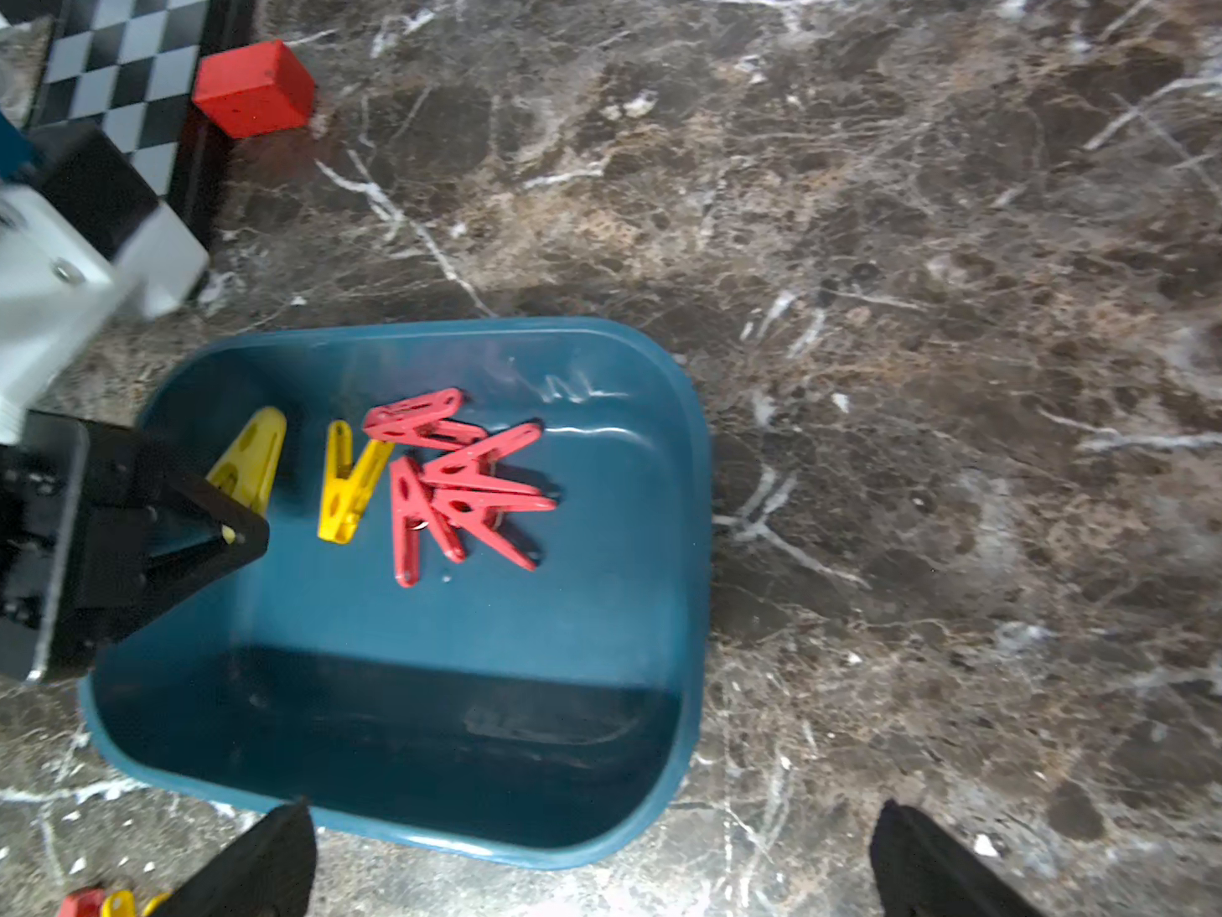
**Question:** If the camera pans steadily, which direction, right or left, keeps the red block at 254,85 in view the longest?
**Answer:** Left

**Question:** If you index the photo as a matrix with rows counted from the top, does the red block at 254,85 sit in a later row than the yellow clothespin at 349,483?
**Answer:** No

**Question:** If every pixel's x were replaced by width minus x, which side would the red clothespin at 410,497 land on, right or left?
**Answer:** Right

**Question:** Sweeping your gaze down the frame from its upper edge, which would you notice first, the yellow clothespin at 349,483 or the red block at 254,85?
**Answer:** The red block

